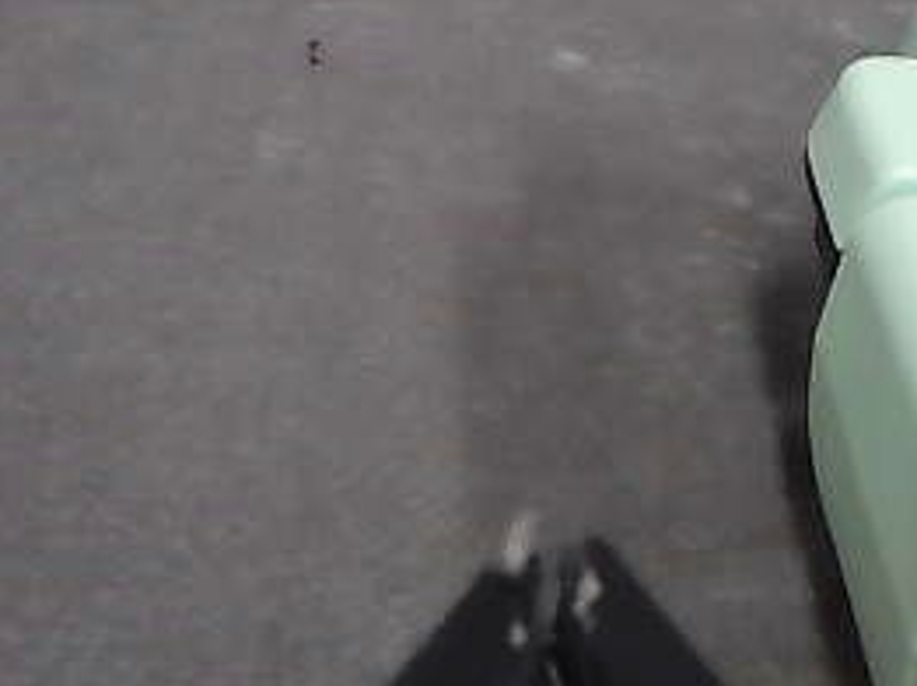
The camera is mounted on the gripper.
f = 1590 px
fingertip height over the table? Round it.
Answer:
12 cm.
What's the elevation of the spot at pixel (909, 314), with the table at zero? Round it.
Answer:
7 cm.
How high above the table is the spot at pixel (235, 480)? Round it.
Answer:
0 cm.
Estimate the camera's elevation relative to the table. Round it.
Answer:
21 cm.
